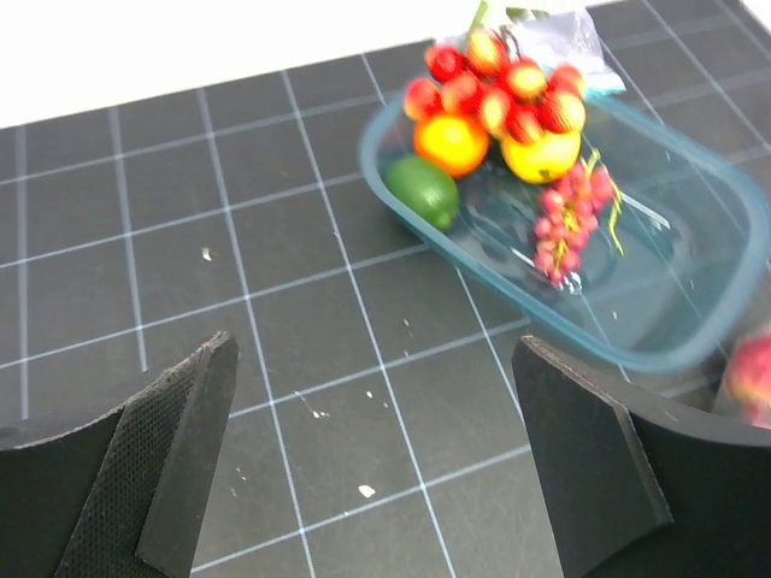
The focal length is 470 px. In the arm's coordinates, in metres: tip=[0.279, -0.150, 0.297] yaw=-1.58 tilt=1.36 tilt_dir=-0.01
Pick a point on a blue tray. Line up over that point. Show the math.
Blue tray: at (652, 310)
Going straight down, the gripper lands at: (371, 468)
Gap right in the picture ≈ 0.277 m
Gap up in the picture ≈ 0.147 m
Picture right, in the arm's axes = (cos(yaw), sin(yaw)) = (cos(-1.58), sin(-1.58)) = (-0.009, -1.000)
Picture up, in the arm's axes = (-sin(yaw), cos(yaw)) = (1.000, -0.009)
Move = gap right × picture right + gap up × picture up = 0.277 × (-0.009, -1.000) + 0.147 × (1.000, -0.009) = (0.145, -0.278) m
Target = tip + move = (0.279, -0.150) + (0.145, -0.278) = (0.424, -0.428) m
Distance to move = √(0.145² + (-0.278)²) = 0.314 m
Lined up before moving (within 0.02 m)? 0.314 ≥ 0.02, so no
